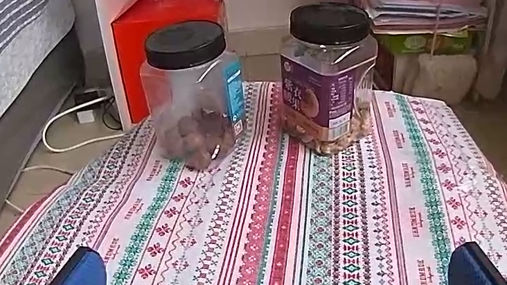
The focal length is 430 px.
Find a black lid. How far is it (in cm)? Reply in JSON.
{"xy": [188, 44], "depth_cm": 45.1}
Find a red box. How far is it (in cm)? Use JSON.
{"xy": [161, 6], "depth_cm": 105.6}
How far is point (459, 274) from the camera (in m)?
0.102
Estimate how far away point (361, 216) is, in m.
0.446
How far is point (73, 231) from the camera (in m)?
0.434
